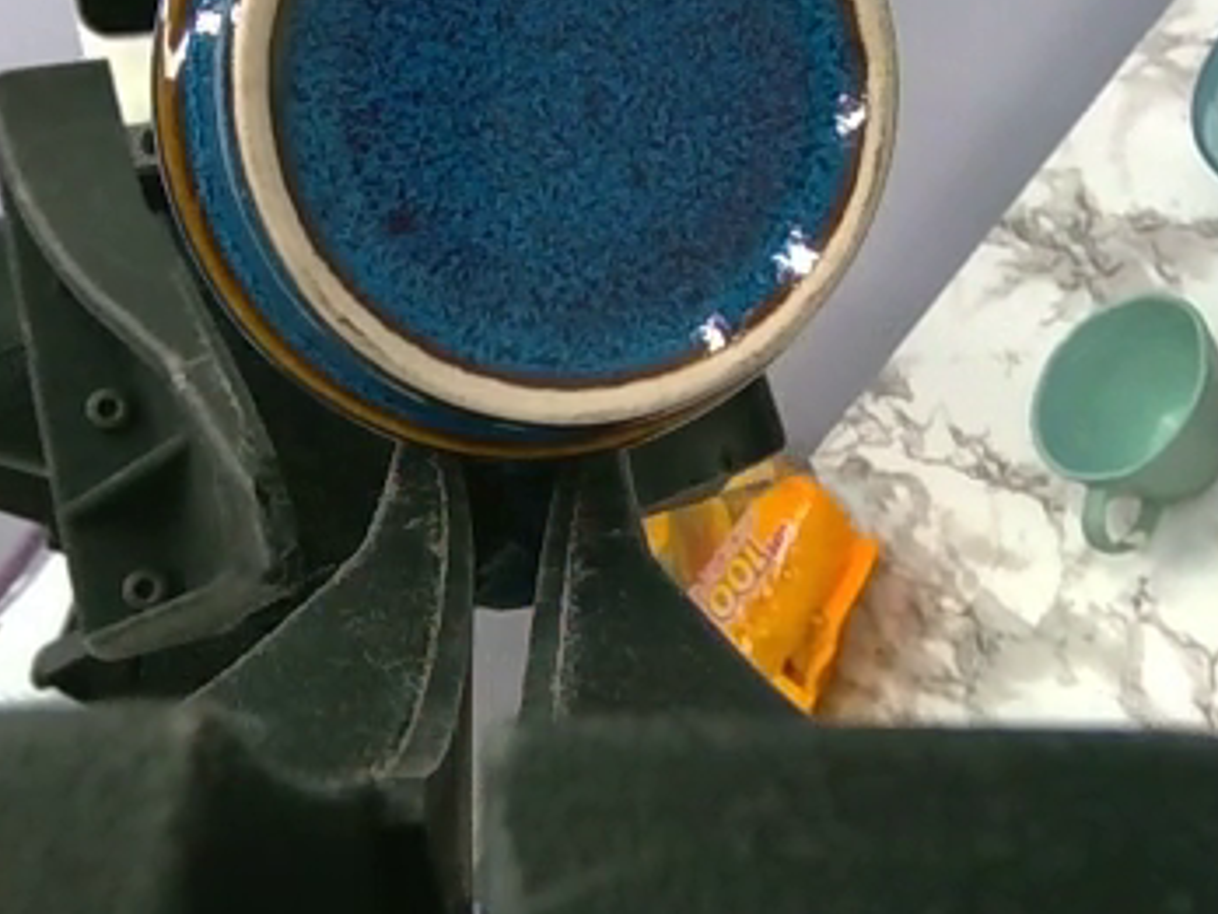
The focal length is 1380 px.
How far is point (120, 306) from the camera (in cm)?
19.7
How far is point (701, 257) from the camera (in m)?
0.10
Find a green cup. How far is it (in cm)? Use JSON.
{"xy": [1132, 393], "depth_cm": 64.2}
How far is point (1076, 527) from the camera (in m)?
0.65
